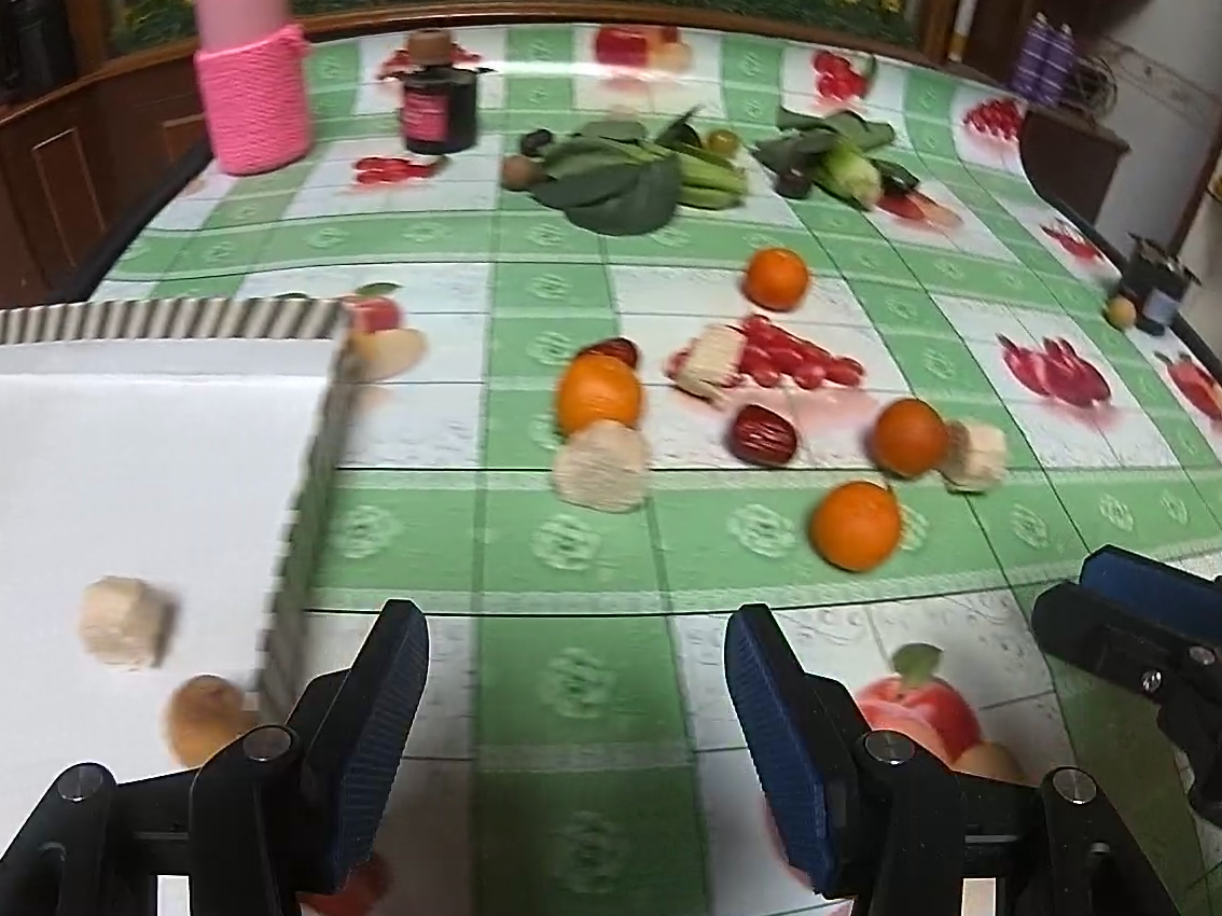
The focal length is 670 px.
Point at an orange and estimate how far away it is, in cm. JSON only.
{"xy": [853, 522], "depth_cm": 20.3}
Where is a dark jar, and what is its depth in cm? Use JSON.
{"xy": [441, 94], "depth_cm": 40.3}
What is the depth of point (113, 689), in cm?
15.7
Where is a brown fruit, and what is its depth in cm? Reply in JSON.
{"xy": [758, 434], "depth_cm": 23.6}
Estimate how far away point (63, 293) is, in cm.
29.9
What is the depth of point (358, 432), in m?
0.246
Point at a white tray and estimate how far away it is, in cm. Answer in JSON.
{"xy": [141, 420], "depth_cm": 23.0}
